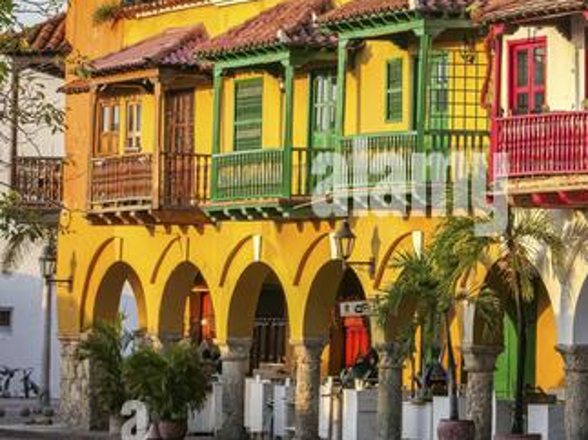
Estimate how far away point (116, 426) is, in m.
44.06
